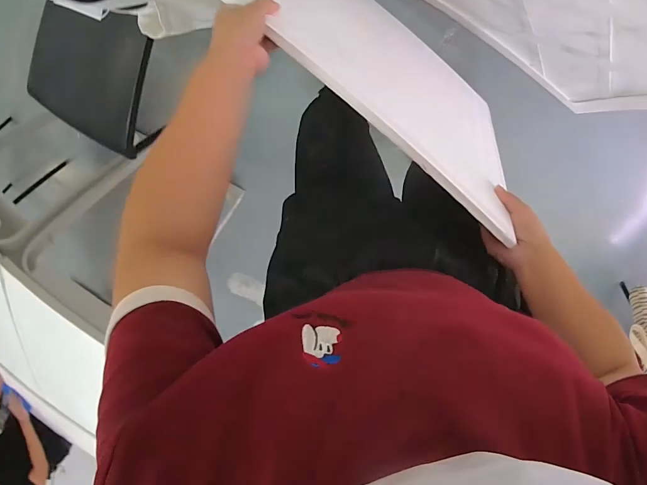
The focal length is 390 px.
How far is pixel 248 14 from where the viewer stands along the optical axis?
1.070ft

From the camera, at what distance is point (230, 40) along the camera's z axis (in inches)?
12.64

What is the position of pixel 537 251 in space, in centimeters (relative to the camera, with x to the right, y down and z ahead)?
(24.2, 1.4, 39.4)

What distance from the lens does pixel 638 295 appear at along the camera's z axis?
1022 millimetres

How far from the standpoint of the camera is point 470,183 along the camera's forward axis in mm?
411

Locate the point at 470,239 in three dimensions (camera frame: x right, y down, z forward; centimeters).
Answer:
(18.3, -0.2, 45.9)

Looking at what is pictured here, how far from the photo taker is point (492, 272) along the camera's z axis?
44.0cm

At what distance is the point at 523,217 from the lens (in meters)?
0.420

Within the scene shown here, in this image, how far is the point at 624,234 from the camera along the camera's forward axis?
1136mm

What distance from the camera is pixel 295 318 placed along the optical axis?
24.0cm

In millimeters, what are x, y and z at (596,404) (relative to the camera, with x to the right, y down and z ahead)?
(156, 103, 173)

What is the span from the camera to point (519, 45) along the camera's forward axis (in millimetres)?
772
